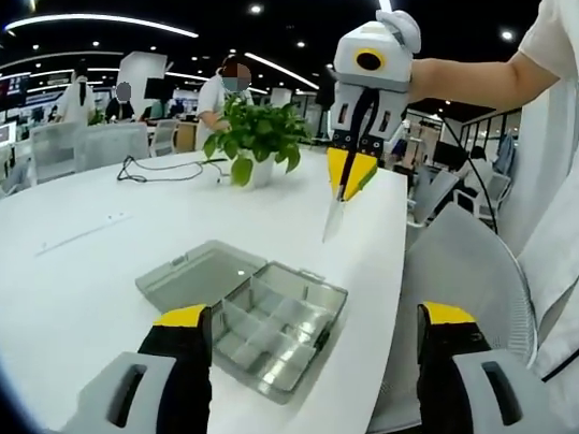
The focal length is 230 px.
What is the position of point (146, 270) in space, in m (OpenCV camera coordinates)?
(-0.229, 0.085, 0.301)

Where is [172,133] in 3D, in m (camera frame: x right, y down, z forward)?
(-1.607, -1.091, 2.613)

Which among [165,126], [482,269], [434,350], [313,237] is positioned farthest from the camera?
[165,126]

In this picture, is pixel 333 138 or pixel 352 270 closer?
pixel 333 138

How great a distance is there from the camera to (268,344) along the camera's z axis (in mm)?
216

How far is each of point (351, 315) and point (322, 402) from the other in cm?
14.1

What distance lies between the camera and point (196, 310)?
99 mm

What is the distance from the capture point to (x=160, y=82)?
9.313 feet

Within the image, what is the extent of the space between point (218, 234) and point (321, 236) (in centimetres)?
22.1

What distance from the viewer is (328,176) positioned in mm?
1070

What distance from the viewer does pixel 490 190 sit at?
5.050ft

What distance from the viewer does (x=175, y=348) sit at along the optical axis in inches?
2.73

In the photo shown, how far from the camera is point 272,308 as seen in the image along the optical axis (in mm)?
285

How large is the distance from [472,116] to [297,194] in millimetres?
6235

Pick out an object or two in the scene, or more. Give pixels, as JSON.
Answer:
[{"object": "divider", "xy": [331, 223]}, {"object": "box", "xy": [251, 316]}]

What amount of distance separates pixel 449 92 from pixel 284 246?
391 mm

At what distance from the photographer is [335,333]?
0.26 metres

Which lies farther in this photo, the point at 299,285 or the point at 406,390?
the point at 299,285
